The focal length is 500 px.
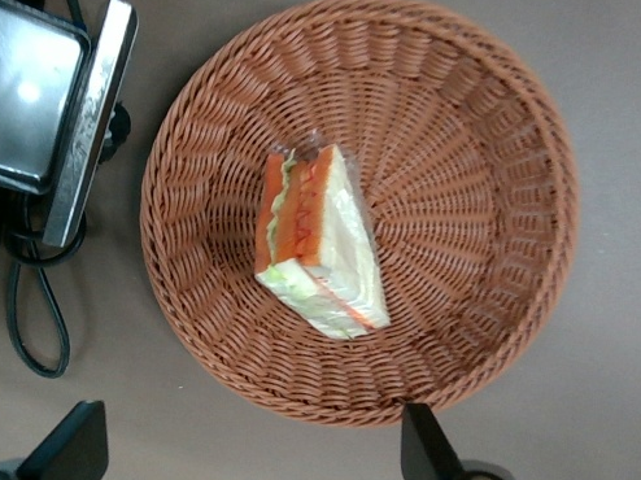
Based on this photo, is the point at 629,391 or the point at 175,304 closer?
the point at 175,304

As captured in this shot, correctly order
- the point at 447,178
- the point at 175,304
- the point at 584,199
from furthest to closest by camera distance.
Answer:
the point at 584,199
the point at 447,178
the point at 175,304

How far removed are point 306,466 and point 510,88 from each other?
34.1cm

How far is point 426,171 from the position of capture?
367mm

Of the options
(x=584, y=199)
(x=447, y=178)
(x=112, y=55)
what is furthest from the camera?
(x=584, y=199)

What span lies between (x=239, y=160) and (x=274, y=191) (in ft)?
0.194

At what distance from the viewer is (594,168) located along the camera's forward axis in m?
0.393

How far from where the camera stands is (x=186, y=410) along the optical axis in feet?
1.379

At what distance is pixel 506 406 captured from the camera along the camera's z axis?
0.432 meters

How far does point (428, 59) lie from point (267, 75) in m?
0.107

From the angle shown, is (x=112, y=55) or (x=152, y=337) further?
(x=152, y=337)

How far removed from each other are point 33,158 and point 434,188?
27.6 cm

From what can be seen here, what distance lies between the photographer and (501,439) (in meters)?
0.438

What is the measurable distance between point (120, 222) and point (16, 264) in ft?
0.288

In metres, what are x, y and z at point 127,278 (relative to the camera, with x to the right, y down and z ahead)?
(-0.154, 0.031, 0.395)

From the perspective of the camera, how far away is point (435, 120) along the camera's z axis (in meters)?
0.363

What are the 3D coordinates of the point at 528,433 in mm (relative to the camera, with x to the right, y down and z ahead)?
(179, 167, 438)

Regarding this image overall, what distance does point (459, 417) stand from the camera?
432 mm

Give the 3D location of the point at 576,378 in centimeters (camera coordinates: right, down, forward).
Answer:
(21.4, 11.6, 42.9)

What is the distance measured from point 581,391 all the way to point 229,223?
32.6 centimetres

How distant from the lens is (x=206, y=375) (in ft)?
1.360

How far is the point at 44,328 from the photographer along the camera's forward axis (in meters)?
0.400

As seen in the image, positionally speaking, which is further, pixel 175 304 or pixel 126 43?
pixel 175 304
